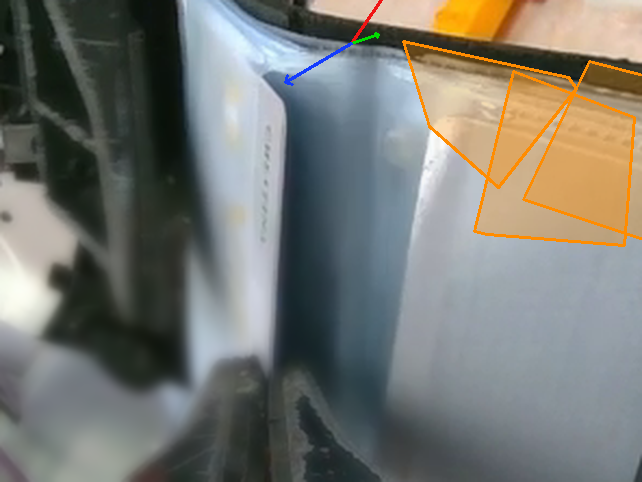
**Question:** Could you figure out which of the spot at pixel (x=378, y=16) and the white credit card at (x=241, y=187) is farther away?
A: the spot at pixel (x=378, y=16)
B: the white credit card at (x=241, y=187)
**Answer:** A

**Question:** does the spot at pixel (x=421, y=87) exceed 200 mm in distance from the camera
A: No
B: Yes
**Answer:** A

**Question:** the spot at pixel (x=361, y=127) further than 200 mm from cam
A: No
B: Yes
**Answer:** A

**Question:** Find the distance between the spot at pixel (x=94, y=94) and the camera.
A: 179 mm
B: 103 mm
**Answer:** A

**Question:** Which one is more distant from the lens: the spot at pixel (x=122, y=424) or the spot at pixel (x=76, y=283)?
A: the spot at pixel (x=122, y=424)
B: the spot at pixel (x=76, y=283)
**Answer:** A

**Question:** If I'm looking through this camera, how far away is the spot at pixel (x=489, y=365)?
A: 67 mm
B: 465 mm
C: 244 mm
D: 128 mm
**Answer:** D

